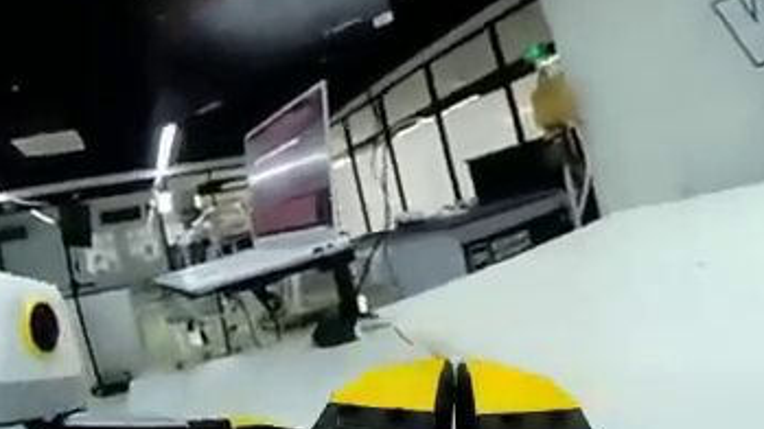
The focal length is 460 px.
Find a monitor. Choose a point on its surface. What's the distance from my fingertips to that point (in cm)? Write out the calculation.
Where the fingertips would meet: pixel (477, 336), depth ≈ 12.8 cm
Monitor: pixel (290, 147), depth ≈ 77.1 cm
Forward = object depth - fingertip depth = 77.1 - 12.8 = 64.3 cm
Right of the fingertips ≈ -26.7 cm
Down from the fingertips ≈ -5.5 cm
Distance = sqrt(forward^2 + right^2 + down^2) = sqrt(64.3^2 + (-26.7)^2 + (-5.5)^2) = 69.8 cm
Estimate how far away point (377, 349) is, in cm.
51.9
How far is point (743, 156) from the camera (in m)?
2.239
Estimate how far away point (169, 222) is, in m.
4.935
